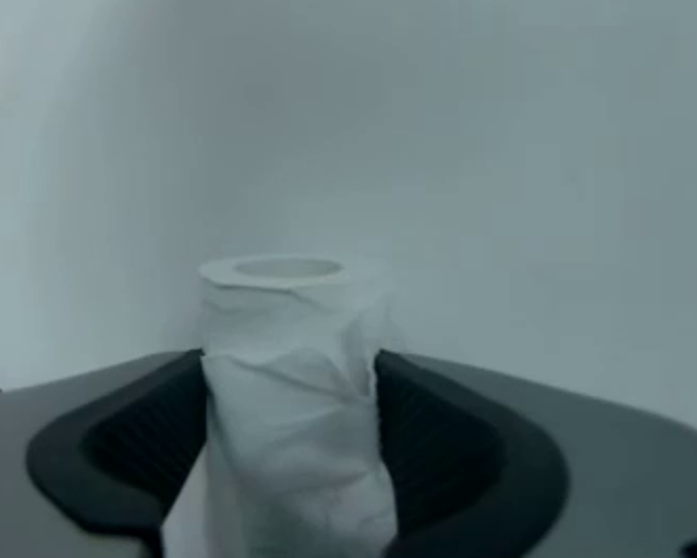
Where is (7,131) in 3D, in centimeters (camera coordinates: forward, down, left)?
(24.5, -17.2, 45.5)

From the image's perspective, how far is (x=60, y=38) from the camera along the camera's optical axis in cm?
18.9

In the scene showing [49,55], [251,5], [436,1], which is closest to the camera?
[436,1]

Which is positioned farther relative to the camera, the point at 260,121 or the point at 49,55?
the point at 49,55

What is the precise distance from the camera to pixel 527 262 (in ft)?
0.389

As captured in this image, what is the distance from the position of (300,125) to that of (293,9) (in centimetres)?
6.7

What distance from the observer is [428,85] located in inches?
4.56

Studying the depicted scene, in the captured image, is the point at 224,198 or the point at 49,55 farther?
the point at 49,55

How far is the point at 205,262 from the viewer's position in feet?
0.537

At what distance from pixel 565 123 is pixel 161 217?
0.695 feet

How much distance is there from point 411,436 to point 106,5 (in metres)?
0.372

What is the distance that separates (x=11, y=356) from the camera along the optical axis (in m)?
0.294

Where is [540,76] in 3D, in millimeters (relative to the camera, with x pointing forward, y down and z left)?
(103, -74, -80)

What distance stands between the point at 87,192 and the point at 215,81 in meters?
0.150

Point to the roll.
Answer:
(287, 447)

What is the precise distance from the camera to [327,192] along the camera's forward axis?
0.450 feet

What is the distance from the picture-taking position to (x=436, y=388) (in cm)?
7.9

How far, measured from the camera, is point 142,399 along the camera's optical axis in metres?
0.063
